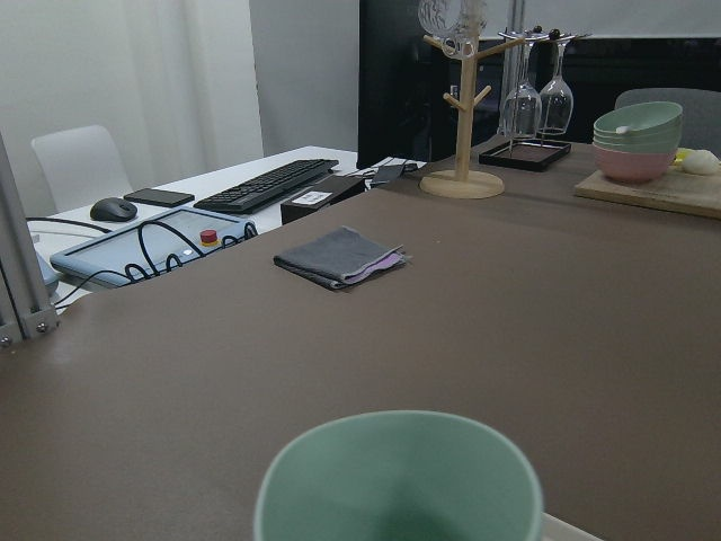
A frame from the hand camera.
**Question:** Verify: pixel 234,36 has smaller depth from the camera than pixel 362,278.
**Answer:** no

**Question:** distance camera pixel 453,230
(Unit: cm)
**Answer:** approx. 74.8 cm

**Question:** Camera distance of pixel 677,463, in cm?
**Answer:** approx. 34.6 cm

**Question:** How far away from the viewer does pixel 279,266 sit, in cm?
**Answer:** approx. 64.3 cm

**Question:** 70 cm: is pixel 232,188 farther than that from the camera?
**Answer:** yes

